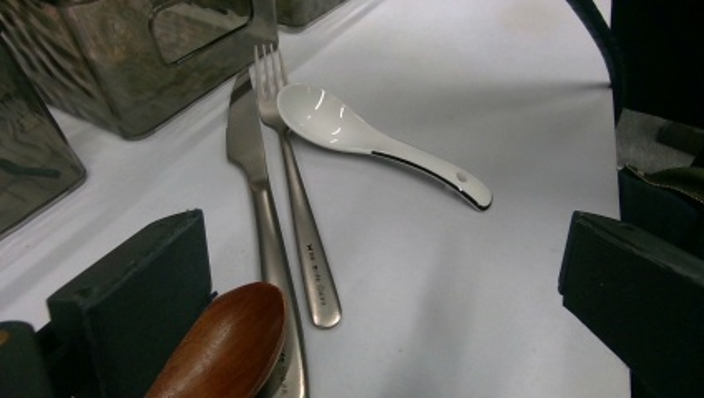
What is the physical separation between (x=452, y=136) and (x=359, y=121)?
6.4cm

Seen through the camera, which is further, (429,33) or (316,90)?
(429,33)

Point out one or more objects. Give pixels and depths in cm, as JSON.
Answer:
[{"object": "wooden spoon", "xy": [221, 344], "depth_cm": 11.5}, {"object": "fork", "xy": [294, 186], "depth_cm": 18.9}, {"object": "white spoon", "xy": [366, 136], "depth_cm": 21.0}, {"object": "knife", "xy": [251, 158], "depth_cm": 20.1}]

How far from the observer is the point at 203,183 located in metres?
0.192

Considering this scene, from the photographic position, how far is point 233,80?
10.16 inches

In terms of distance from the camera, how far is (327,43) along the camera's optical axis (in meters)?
0.311

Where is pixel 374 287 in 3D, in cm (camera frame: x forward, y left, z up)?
(15.7, -1.0, -3.9)

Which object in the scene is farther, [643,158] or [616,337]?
[643,158]

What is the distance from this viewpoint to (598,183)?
0.214 metres

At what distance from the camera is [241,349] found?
11.6 cm

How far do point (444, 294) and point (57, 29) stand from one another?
0.216m

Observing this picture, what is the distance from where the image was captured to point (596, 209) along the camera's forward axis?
0.200 metres

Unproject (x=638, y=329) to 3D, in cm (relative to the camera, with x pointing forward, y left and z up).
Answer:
(6.8, -5.4, -2.5)

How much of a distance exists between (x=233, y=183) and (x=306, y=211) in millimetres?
46

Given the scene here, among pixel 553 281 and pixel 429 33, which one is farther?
pixel 429 33

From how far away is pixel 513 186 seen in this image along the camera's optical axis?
20.7 centimetres

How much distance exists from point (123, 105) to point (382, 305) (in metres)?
0.172

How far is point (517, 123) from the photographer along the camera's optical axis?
0.251m
